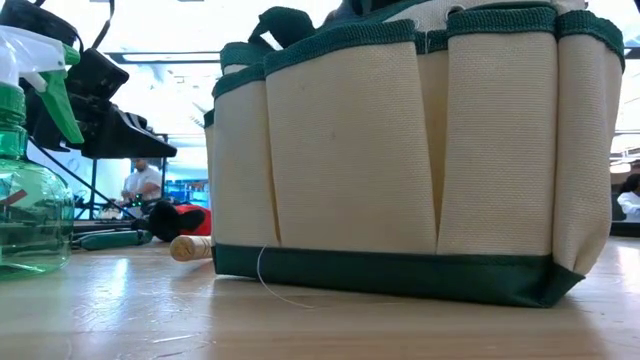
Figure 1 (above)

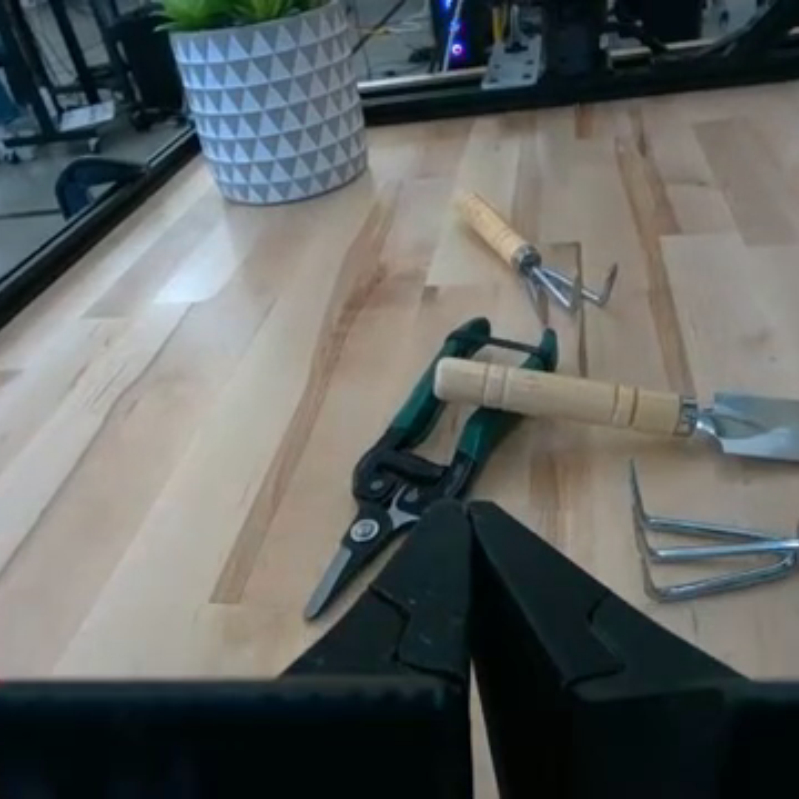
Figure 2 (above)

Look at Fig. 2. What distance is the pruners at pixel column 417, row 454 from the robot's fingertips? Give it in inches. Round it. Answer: 7
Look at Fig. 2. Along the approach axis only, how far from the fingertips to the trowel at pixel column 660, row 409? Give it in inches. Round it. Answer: 6
